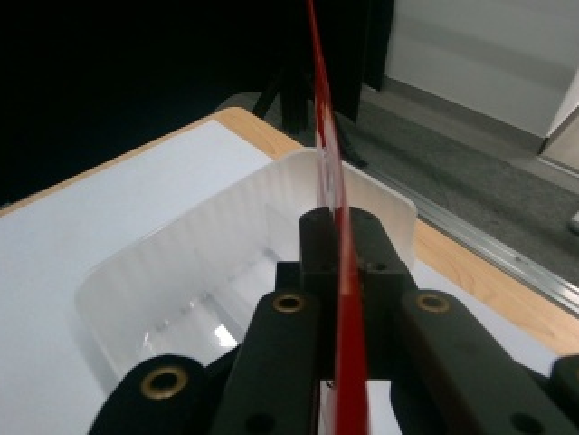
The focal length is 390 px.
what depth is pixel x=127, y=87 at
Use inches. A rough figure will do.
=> 51 inches
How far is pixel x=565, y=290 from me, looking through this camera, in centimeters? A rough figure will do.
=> 109 centimeters
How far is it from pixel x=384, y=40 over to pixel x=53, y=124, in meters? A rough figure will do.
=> 1.37 meters
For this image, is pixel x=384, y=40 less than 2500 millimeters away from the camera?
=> Yep
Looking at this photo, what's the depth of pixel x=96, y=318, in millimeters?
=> 271 millimeters
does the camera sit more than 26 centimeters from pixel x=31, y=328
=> Yep
